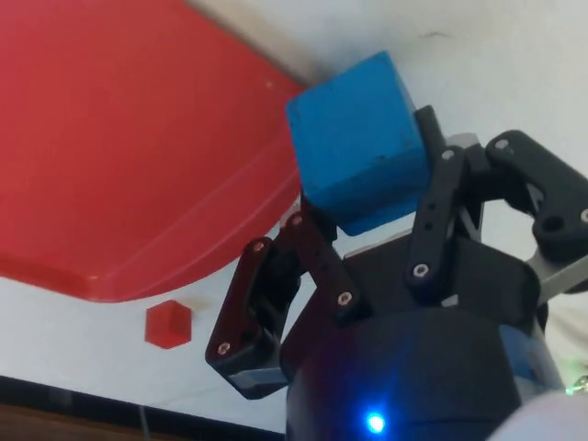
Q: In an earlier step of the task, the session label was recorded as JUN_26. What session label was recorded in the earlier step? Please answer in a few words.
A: JUN_26
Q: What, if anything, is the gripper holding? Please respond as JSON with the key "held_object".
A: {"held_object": "blue block"}
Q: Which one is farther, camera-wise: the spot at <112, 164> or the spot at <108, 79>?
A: The spot at <112, 164>.
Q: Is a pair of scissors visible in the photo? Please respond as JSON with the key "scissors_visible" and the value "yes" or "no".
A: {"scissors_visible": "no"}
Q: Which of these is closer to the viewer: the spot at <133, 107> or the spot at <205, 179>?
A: The spot at <133, 107>.
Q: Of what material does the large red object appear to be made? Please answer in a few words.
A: It appears to be plastic.
